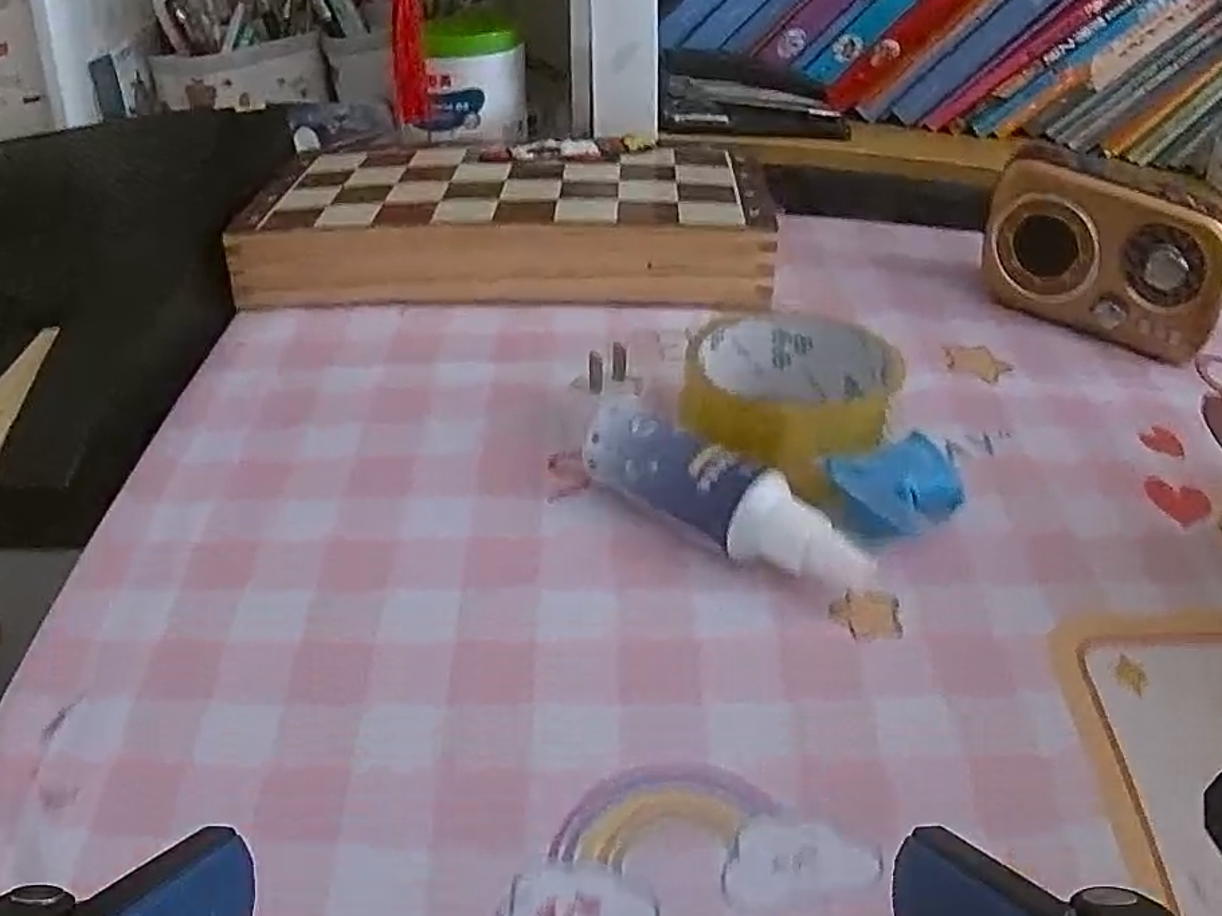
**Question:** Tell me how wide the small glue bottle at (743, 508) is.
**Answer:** ~1.2 inches

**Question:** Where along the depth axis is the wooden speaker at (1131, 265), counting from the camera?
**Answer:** ~17.4 inches

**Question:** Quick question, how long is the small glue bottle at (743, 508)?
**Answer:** ~4.6 inches

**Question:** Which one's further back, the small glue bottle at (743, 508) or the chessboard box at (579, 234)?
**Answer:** the chessboard box

